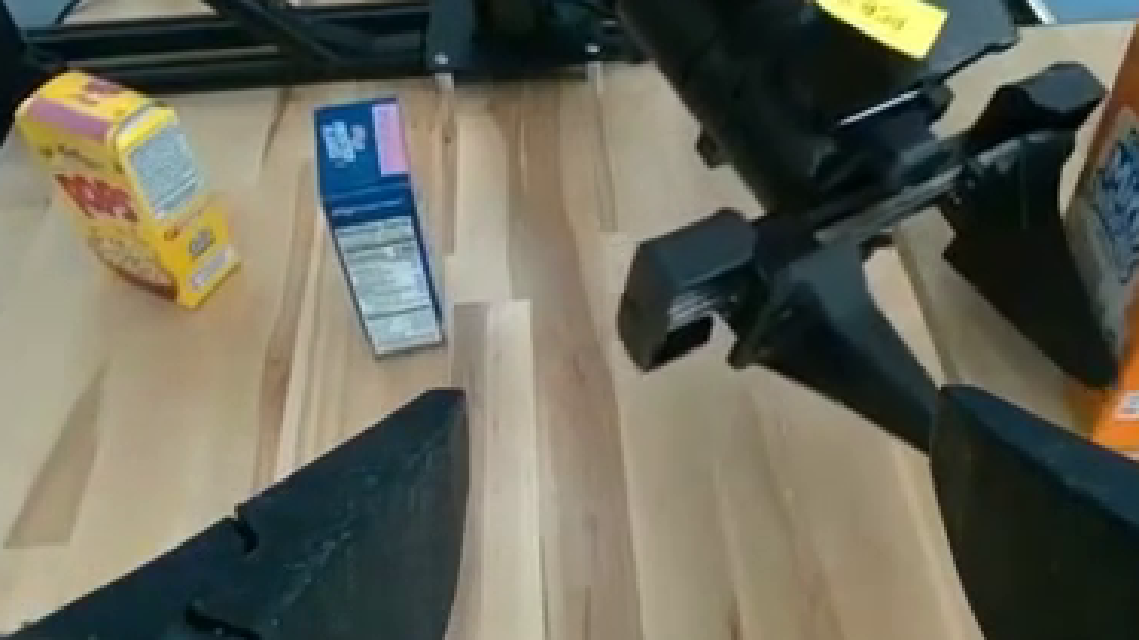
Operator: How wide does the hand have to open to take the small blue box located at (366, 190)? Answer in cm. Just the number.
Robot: 4.1
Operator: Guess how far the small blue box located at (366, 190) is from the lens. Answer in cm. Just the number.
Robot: 46.1
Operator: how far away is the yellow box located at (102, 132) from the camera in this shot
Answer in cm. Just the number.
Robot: 48.6
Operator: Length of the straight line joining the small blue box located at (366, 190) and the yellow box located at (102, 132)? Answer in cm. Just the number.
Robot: 14.4
